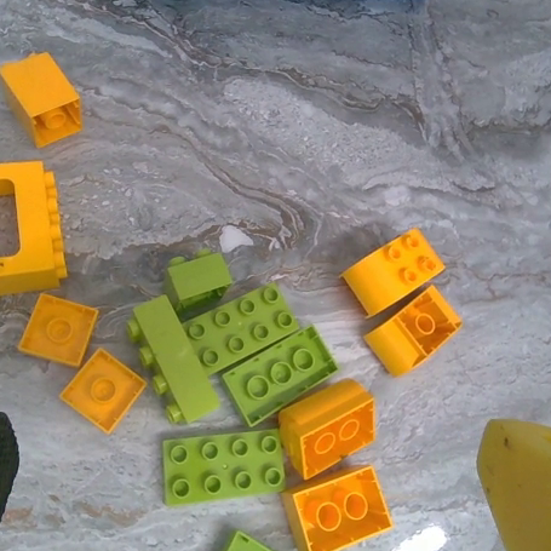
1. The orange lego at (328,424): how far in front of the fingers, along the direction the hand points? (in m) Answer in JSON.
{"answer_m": 0.114}
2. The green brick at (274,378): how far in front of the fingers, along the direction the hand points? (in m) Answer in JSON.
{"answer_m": 0.145}
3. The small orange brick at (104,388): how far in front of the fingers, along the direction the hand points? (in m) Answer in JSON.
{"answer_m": 0.126}
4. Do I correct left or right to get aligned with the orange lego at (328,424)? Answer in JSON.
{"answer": "right"}
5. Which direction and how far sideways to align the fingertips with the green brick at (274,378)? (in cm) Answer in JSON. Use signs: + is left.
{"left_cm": -1.8}
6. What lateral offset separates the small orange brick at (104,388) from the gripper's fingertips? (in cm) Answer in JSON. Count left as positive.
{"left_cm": 7.1}
